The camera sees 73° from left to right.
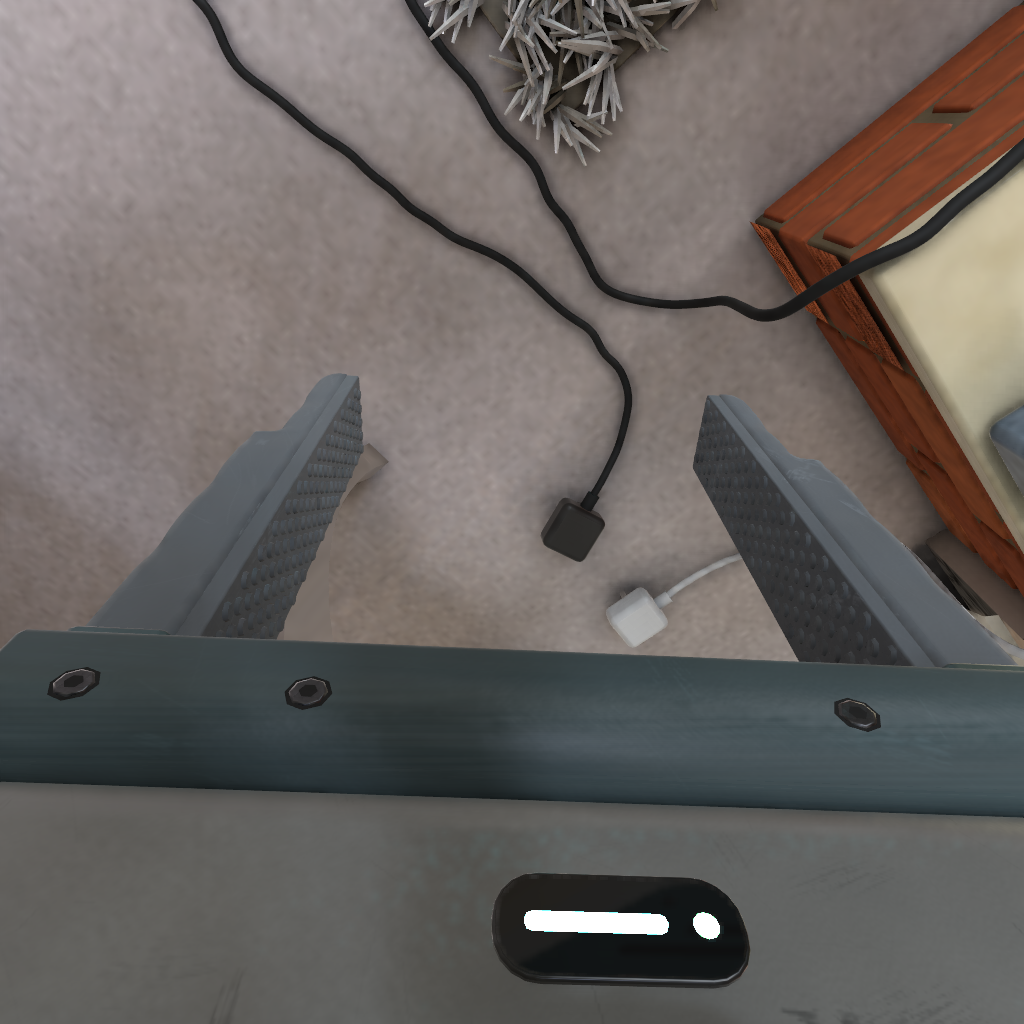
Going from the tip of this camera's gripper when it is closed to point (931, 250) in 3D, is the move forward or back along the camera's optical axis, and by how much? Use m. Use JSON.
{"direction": "forward", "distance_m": 0.072}

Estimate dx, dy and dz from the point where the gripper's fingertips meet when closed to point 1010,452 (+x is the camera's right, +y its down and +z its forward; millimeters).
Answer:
(213, 1, 96)

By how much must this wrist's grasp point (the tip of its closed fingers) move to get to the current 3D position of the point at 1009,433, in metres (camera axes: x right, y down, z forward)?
(0.212, -0.008, 0.096)

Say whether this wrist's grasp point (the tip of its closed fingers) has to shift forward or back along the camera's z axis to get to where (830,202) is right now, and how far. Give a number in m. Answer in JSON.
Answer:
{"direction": "forward", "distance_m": 0.194}

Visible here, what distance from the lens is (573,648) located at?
0.665 m

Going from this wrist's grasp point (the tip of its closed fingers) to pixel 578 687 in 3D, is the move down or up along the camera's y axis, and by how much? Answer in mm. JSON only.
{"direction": "down", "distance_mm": 46}

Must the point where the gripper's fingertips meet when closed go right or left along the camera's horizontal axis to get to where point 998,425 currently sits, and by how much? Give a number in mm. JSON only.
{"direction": "right", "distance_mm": 213}

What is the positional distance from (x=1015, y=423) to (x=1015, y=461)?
17mm

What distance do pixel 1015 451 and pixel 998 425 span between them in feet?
0.056

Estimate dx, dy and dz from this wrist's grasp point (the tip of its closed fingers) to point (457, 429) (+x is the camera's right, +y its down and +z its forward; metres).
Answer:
(-0.049, -0.039, 0.345)

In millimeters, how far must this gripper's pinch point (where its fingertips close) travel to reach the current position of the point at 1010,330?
231

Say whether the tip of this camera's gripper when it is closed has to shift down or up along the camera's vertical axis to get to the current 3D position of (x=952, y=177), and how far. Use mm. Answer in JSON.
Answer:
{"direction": "up", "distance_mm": 133}

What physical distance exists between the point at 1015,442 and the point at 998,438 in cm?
1.0

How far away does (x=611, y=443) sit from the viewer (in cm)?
55.9

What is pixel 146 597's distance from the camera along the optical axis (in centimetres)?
10.2

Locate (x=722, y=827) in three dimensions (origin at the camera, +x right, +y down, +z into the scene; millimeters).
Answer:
(18, 28, 60)

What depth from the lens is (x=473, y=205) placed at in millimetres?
471

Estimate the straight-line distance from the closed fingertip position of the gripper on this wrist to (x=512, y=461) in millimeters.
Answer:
360

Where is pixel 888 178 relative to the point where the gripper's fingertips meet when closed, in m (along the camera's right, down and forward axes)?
(0.200, -0.155, 0.170)

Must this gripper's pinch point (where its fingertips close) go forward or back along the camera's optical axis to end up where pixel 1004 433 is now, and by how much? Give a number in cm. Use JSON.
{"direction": "forward", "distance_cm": 9.8}
